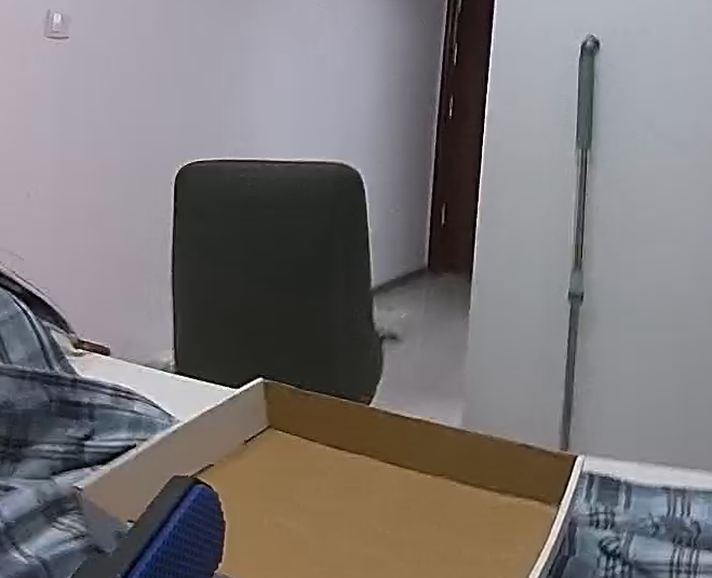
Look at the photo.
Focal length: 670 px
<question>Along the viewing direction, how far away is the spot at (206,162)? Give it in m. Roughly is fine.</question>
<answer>1.2</answer>
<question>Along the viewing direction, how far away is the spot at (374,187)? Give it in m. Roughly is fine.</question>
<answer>3.8</answer>
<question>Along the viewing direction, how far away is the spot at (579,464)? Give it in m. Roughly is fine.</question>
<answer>0.4</answer>
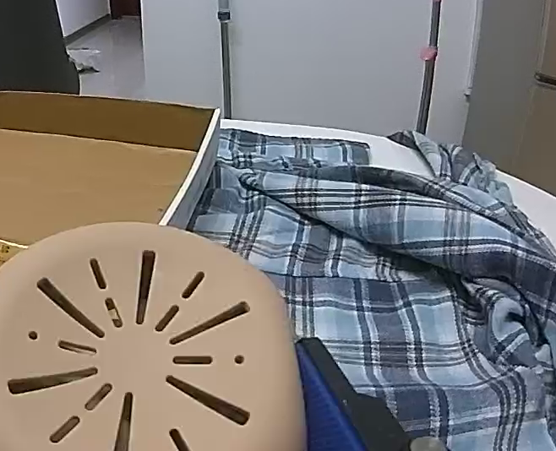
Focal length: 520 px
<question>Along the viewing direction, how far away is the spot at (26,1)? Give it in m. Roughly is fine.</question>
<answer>1.0</answer>
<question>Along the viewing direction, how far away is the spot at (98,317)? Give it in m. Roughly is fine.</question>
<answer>0.1</answer>
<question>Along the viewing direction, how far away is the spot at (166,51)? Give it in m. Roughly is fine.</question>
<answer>1.4</answer>
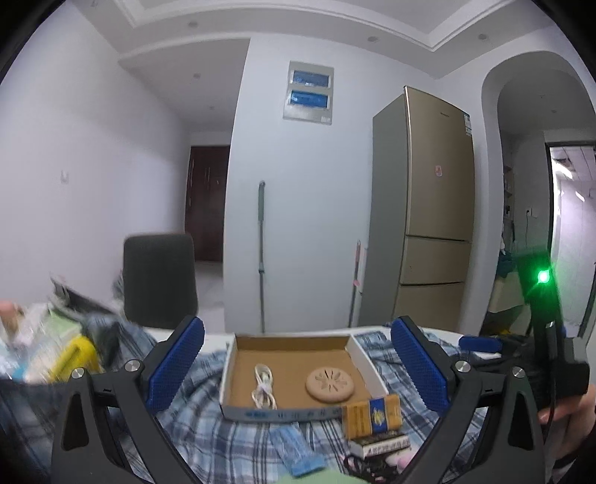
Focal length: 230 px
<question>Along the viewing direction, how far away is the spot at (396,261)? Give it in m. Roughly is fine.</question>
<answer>1.1</answer>
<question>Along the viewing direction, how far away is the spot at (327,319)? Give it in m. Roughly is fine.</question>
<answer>1.6</answer>
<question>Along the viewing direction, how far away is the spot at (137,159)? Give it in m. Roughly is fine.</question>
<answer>2.0</answer>
